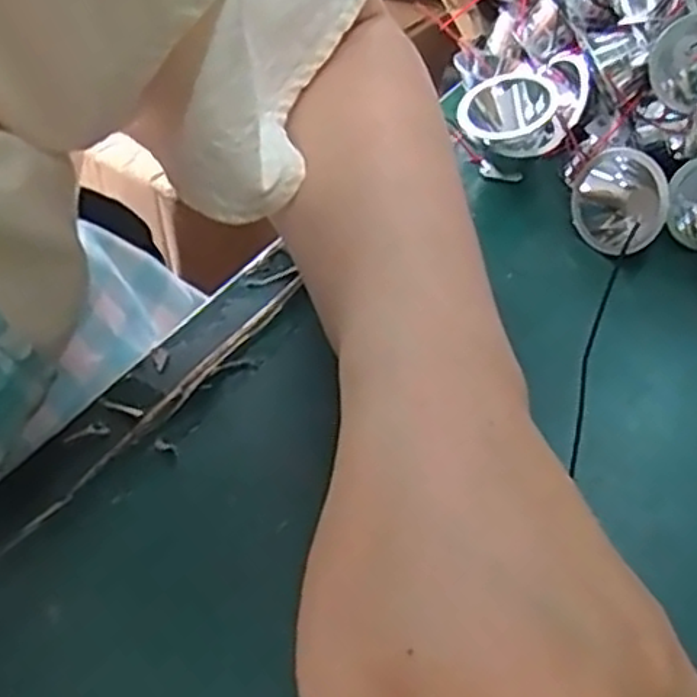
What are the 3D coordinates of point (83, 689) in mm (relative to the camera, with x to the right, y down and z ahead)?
(-69, 90, 244)

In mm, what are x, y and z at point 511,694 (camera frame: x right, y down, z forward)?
(27, 56, 140)

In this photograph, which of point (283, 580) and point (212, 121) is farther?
point (283, 580)

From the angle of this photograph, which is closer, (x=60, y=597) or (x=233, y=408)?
(x=60, y=597)

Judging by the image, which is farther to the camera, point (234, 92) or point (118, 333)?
point (118, 333)

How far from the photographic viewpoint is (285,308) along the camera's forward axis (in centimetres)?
32.5

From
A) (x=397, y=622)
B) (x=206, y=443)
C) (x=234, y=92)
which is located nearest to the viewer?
(x=397, y=622)

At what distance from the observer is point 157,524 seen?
274mm

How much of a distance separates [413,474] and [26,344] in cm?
12.9

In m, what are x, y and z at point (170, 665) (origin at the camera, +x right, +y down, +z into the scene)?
(-0.047, 0.086, 0.246)

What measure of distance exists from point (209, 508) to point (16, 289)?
0.092 meters

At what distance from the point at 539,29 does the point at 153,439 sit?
259mm

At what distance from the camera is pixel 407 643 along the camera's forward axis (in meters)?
0.149

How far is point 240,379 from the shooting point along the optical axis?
310mm

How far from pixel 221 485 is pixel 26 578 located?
2.34 inches

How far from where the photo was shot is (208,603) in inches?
10.08

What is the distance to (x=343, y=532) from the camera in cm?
16.8

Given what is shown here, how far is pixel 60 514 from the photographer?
0.908 feet

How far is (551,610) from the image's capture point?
14.8 cm

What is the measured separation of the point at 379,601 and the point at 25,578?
14.7 centimetres

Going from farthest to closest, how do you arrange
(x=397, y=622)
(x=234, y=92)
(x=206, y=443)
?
(x=206, y=443) > (x=234, y=92) > (x=397, y=622)

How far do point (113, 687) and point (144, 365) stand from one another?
0.358ft

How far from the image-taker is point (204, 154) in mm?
242
